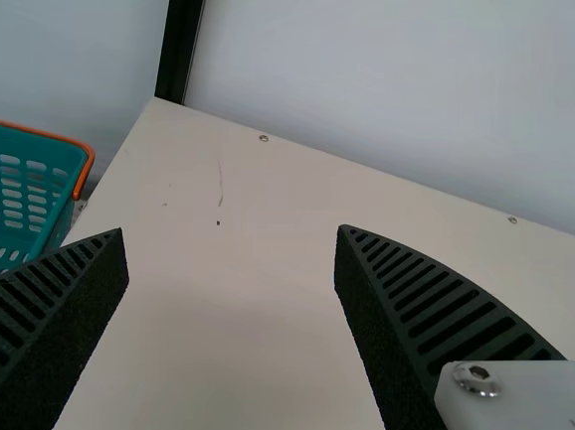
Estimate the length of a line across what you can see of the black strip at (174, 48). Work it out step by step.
True size ≈ 4.1 cm
Opposite edges: (162, 46), (193, 52)
Size in the image = √((193 - 162)² + (52 - 46)²) = 32 px
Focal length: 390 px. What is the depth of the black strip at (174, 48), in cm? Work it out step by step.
Distance from the camera = focal length × true size / size in the image = 390 × 4.1 / 32 = 50.0 cm
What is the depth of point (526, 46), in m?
0.534
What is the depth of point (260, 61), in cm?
54.9
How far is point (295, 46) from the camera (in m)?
0.535
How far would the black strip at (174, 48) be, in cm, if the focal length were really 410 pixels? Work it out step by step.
Distance from the camera = focal length × true size / size in the image = 410 × 4.1 / 32 = 52.5 cm
